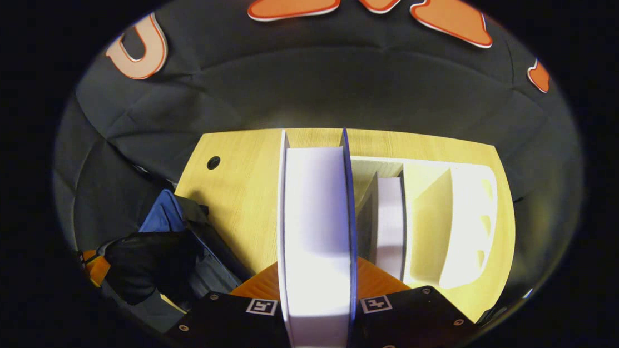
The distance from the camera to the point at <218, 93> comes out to 353 mm.
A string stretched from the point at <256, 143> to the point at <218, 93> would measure 235 mm.
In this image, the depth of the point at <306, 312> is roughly 69 mm.
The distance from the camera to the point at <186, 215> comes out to 315 mm.
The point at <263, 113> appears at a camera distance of 443 mm.
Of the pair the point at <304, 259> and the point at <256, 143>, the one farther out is the point at <256, 143>.
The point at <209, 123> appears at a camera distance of 479 mm.
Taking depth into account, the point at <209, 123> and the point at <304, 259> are 551 mm apart.
